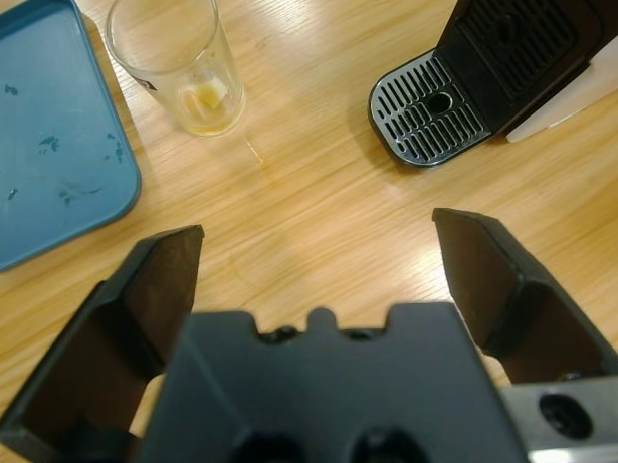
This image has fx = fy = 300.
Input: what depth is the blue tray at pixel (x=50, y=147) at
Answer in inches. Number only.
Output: 10.4
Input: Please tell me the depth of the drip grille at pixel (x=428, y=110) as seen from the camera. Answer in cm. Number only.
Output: 23.4
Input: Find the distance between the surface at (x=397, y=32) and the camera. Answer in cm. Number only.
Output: 27.1
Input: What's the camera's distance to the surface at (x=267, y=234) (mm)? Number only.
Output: 248
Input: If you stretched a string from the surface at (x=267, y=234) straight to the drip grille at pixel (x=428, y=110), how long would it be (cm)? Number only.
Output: 15.9
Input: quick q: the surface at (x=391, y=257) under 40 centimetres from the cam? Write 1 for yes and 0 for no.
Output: 1
